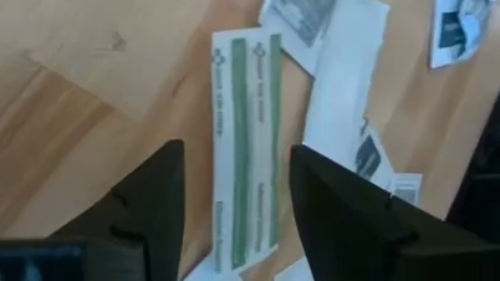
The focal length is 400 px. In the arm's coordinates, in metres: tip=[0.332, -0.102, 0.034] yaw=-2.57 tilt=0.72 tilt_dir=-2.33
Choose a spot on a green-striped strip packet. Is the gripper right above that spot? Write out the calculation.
Green-striped strip packet: pixel (248, 112)
Spot straight below the gripper: (184, 139)
Offset right in the picture ~ 0.026 m
Offset up in the picture ~ 0.006 m
Picture right, in the arm's axes = (cos(yaw), sin(yaw)) = (cos(-2.57), sin(-2.57)) = (-0.841, -0.541)
Picture up, in the arm's axes = (-sin(yaw), cos(yaw)) = (0.541, -0.841)
Move = offset right * picture right + offset up * picture up = 0.026 * (-0.841, -0.541) + 0.006 * (0.541, -0.841) = (-0.019, -0.019) m
Goal = tip + move = (0.332, -0.102) + (-0.019, -0.019) = (0.313, -0.121) m
Distance to move = sqrt((-0.019)**2 + (-0.019)**2) = 0.027 m
Lined up (within 0.02 m)? 0.027 >= 0.02, so no
